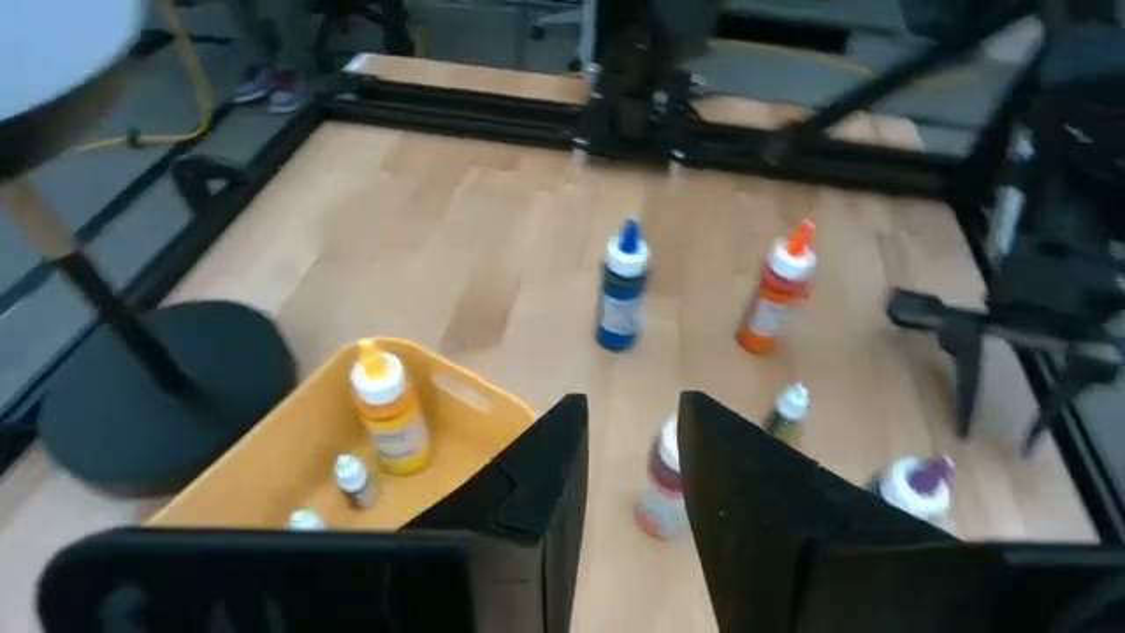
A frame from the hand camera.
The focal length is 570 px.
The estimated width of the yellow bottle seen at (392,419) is 3.2 cm.
